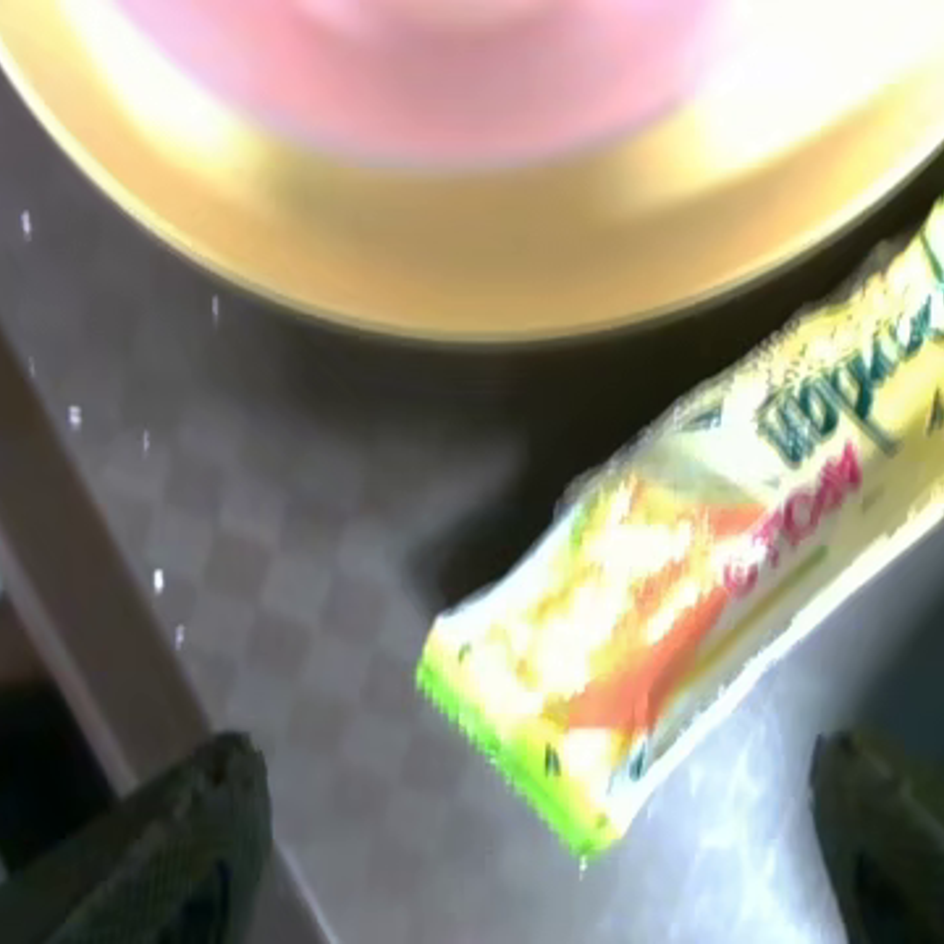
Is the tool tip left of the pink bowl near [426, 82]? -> no
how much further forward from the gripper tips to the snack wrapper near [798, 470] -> About 58 mm along the axis.
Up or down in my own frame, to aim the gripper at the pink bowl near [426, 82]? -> It's up in the gripper's frame.
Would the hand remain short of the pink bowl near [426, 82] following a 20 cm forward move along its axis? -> no
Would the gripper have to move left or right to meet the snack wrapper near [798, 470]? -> Right, as far as I can tell.
